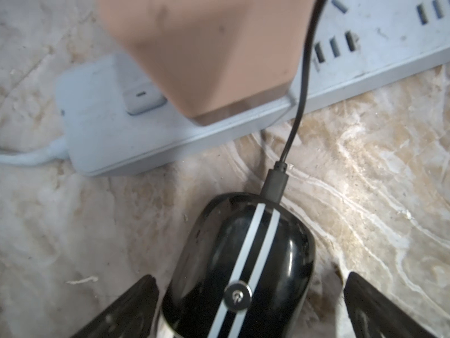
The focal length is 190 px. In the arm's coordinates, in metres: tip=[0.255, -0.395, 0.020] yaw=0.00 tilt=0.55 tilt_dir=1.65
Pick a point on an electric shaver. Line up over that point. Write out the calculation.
Electric shaver: at (262, 240)
Going straight down, the gripper lands at: (250, 283)
Error right in the image ≈ 0.006 m
Error up in the image ≈ 0.026 m
Image right, in the arm's axes = (cos(yaw), sin(yaw)) = (cos(0.00), sin(0.00)) = (1.000, 0.000)
Image up, in the arm's axes = (-sin(yaw), cos(yaw)) = (0.000, 1.000)
Move = error right · image right + error up · image up = 0.006 · (1.000, 0.000) + 0.026 · (0.000, 1.000) = (0.006, 0.026) m
Target = tip + move = (0.255, -0.395) + (0.006, 0.026) = (0.261, -0.369) m
Distance to move = √(0.006² + 0.026²) = 0.027 m
Already lined up (within 0.02 m)? 0.027 ≥ 0.02, so no
